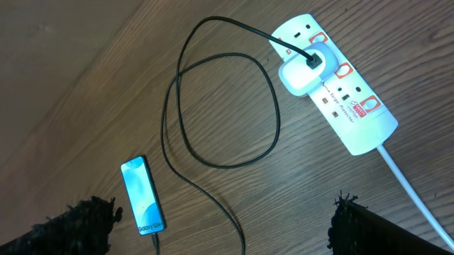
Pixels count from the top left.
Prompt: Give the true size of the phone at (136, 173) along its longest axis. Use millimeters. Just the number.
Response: 156

